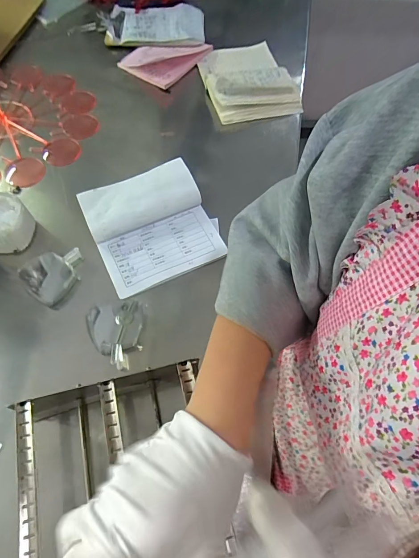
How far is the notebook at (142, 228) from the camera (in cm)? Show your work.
Endpoints: (104, 266), (215, 219)
True span ≈ 18.5 cm
Span in the image = √((215 - 104)² + (266 - 219)²) = 121 px
Focal length ≈ 350 px
Distance from the camera = focal length × true span / span in the image = 350 × 18.5 / 121 = 53.5 cm
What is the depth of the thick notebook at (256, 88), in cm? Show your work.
Endpoints: (207, 92), (292, 78)
True span ≈ 18.2 cm
Span in the image = √((292 - 207)² + (92 - 78)²) = 86 px
Distance from the camera = focal length × true span / span in the image = 350 × 18.2 / 86 = 74.1 cm
